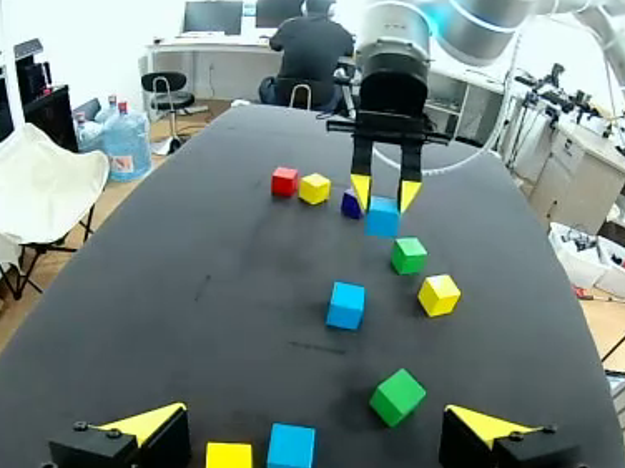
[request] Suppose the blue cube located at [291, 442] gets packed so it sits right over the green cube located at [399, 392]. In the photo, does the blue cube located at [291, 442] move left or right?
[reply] Right.
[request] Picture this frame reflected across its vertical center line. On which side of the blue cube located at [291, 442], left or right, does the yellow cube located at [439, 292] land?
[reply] Left.
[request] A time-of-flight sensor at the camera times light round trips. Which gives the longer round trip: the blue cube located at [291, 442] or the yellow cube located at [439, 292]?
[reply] The yellow cube.
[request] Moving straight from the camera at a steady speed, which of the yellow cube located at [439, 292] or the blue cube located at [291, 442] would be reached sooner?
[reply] The blue cube.
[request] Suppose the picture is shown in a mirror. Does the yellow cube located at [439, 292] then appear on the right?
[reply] No.
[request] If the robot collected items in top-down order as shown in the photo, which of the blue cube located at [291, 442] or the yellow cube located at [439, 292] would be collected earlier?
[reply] The yellow cube.
